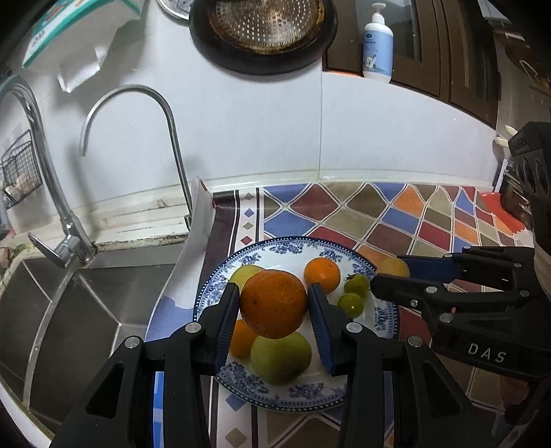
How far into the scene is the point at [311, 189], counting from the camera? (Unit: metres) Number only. 0.364
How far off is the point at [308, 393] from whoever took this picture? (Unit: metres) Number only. 0.135
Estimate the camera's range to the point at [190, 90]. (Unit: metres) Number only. 0.261
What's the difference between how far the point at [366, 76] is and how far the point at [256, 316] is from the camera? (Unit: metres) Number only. 0.194
